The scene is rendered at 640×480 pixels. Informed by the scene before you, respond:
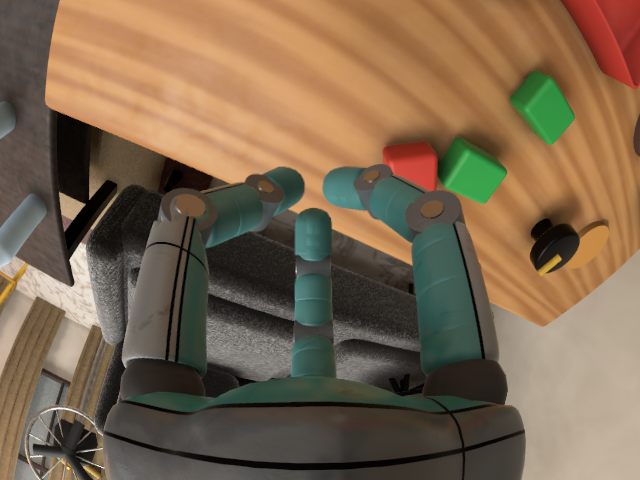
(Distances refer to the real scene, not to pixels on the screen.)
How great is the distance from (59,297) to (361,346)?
9.118 ft

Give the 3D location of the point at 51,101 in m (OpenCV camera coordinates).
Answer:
(-0.250, -0.129, 0.162)

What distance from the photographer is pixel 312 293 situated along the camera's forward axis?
0.129 metres

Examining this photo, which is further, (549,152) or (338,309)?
(338,309)

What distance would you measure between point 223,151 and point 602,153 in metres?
0.397

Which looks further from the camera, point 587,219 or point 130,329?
point 587,219

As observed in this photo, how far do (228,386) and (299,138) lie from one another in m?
1.328

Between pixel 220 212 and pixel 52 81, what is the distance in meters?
0.257

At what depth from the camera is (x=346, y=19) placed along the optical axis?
0.494 ft

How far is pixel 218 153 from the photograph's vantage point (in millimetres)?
220

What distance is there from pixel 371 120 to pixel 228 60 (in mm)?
115

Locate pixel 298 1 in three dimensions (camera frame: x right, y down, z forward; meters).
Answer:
(-0.014, -0.154, 0.141)

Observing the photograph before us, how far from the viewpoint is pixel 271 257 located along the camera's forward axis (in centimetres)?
106.7

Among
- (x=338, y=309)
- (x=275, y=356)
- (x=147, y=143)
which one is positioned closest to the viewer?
(x=147, y=143)

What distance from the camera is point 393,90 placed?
0.186 m

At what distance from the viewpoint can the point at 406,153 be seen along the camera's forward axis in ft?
0.657

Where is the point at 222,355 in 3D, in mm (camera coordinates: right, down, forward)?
(-442, 523, 1183)

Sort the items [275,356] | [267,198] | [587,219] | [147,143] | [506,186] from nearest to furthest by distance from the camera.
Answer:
[267,198]
[147,143]
[506,186]
[587,219]
[275,356]

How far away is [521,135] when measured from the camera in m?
0.202

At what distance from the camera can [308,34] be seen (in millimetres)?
158

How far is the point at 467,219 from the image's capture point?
27.1 centimetres

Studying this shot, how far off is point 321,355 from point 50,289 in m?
3.099

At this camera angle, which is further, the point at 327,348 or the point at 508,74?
the point at 508,74
